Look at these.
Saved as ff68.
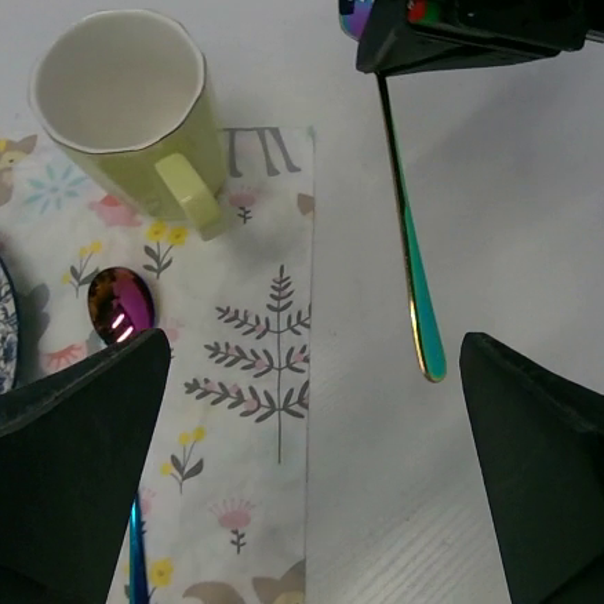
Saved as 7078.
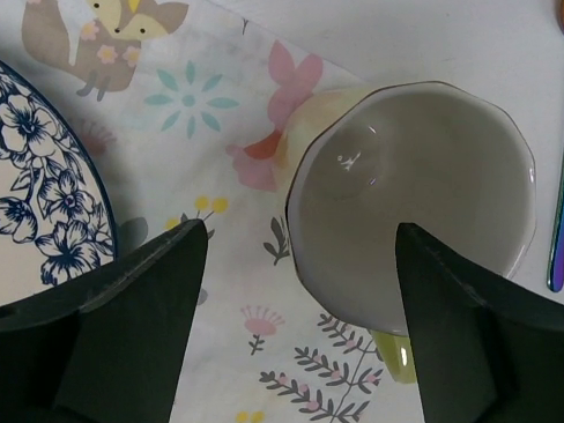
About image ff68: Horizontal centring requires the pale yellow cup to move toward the right.
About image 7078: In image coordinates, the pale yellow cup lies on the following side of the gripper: right.
